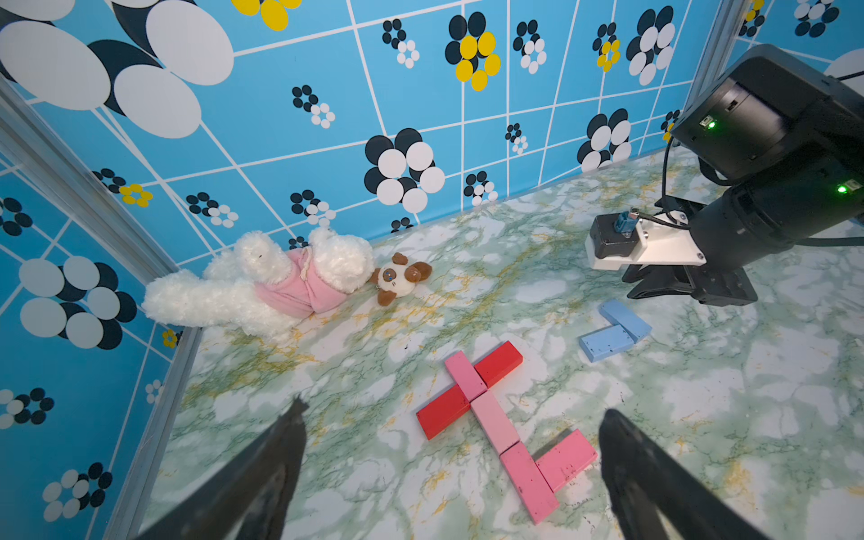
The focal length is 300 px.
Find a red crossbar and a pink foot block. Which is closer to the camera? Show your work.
Red crossbar: at (497, 362), depth ≈ 40.7 cm
Pink foot block: at (566, 459), depth ≈ 31.9 cm
Depths: 31.9 < 40.7
Closer: pink foot block
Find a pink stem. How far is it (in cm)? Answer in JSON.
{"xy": [496, 420], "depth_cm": 35.3}
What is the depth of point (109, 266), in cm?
46.2
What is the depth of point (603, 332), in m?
0.414
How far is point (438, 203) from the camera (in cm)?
69.0
